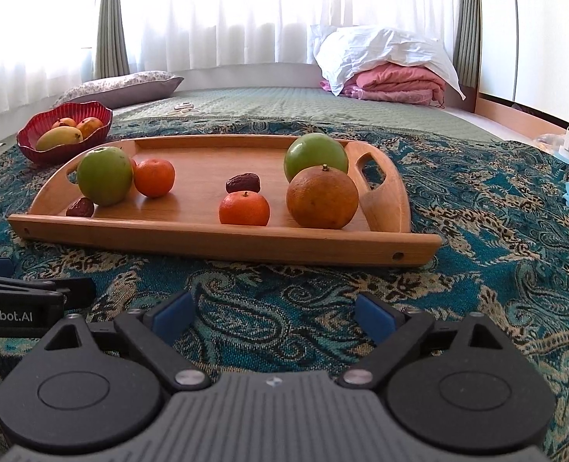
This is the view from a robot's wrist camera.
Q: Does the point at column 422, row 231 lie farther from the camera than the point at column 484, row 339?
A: yes
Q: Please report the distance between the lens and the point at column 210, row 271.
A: 184 mm
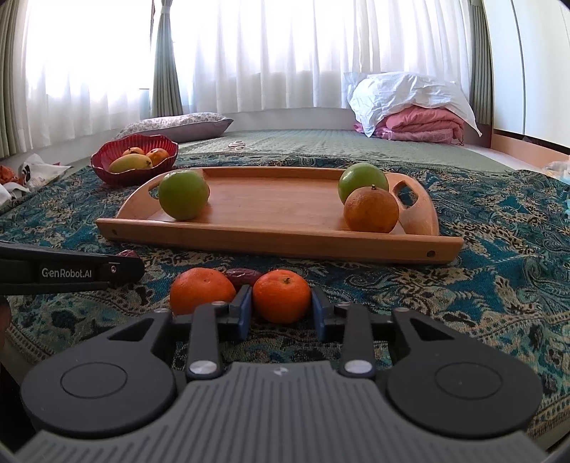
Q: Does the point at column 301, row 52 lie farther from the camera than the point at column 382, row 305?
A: yes
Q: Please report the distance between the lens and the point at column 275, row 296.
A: 132 mm
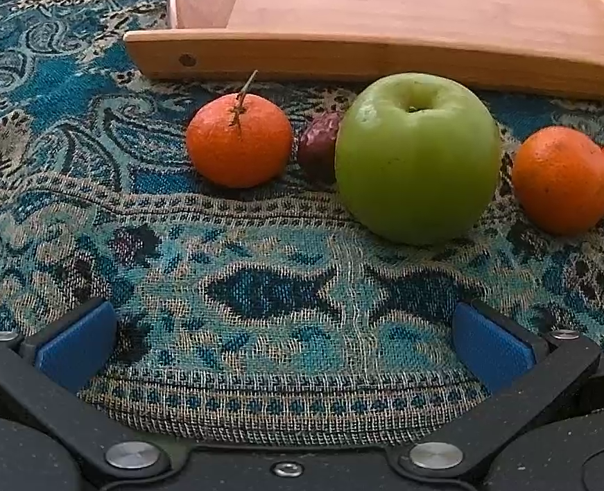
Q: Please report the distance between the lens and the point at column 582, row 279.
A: 164 mm
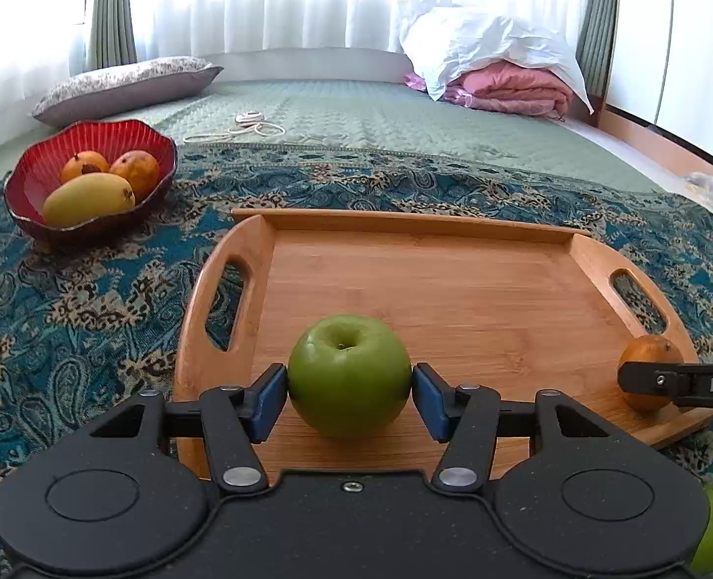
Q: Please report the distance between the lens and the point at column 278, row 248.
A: 305 mm
